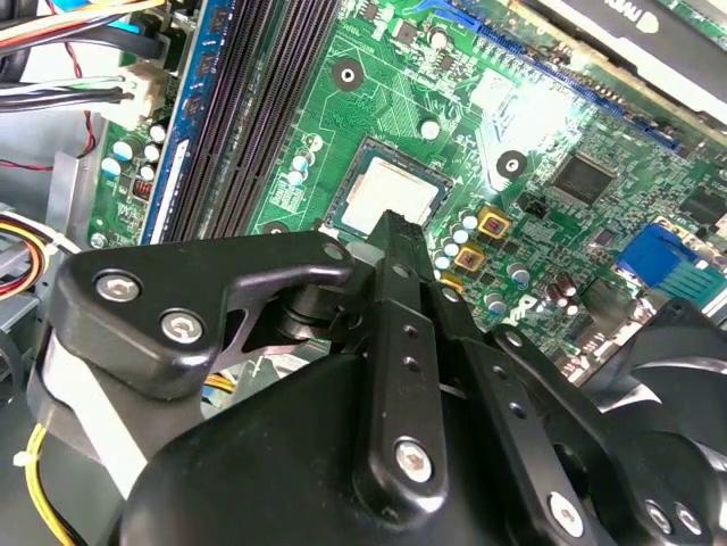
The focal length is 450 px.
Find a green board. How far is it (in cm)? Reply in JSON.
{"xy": [493, 105], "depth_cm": 17.4}
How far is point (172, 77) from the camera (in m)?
0.173
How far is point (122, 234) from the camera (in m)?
0.211
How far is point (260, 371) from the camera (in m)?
0.216
